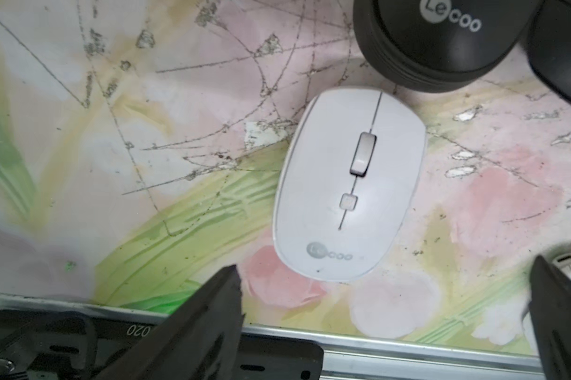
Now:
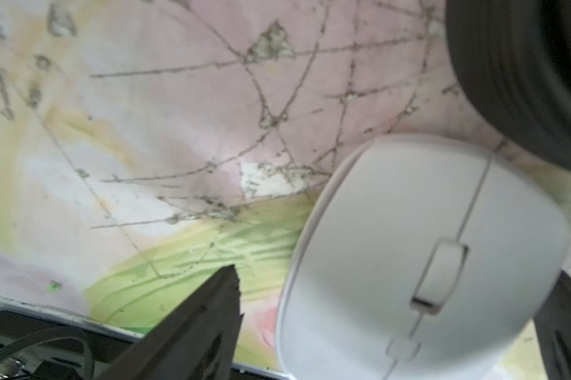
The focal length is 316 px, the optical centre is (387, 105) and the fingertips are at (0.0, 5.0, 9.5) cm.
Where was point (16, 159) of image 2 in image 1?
[78, 139]
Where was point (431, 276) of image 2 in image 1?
[359, 154]
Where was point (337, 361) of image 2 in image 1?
[312, 223]
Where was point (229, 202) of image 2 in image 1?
[235, 154]
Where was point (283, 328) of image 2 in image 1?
[279, 212]
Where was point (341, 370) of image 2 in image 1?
[315, 230]
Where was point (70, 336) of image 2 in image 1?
[72, 316]
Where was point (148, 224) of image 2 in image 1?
[171, 183]
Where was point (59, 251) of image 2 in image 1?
[85, 224]
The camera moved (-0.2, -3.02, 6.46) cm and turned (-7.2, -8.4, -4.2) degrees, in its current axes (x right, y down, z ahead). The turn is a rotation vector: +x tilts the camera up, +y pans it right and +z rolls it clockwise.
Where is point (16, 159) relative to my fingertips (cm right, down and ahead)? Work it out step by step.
In image 1: (78, 139)
Lens distortion: small
Without the rotation = (78, 139) rotated by (7.2, 8.4, 4.2) degrees = (158, 79)
Disparity in x = 158 - 16 = 142 px
Pixels from centre = 158 - 387 = -229 px
Depth = (focal length * move right - pixels from centre * move ahead) / disparity = (316 * (-0.2) - (-229) * 6.46) / 142 = (-63.2 - (-1479.34)) / 142 = 1416.14 / 142 = 10.0 cm
Right of the camera = (x - centre x) * depth / focal length = (16 - 387) * 10.0 / 316 = -11.7 cm
Down from the camera = (y - centre y) * depth / focal length = (159 - 105) * 10.0 / 316 = 1.7 cm
Offset = (right, down, depth) - fingertips = (-11.7, 1.7, 10.0) - (0.0, 5.0, 9.5) = (-11.7, -3.3, 0.5) cm
Between the fingers? no
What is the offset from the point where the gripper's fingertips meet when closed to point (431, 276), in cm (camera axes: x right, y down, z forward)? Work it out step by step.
In image 1: (359, 154)
Lens distortion: small
Without the rotation = (359, 154) rotated by (7.2, 8.4, 4.2) degrees = (403, 113)
Disparity in y = 113 - 276 = -163 px
Pixels from centre = 113 - 105 = 8 px
Depth = (focal length * move down - pixels from centre * move ahead) / disparity = (316 * (-3.02) - 8 * 6.46) / (-163) = (-954.32 - 51.68) / (-163) = -1006 / (-163) = 6.2 cm
Right of the camera ≈ 0.9 cm
Down from the camera ≈ 3.1 cm
Offset = (right, down, depth) - fingertips = (0.9, 3.1, 6.2) - (0.0, 5.0, 9.5) = (0.9, -1.9, -3.3) cm
Between the fingers? no
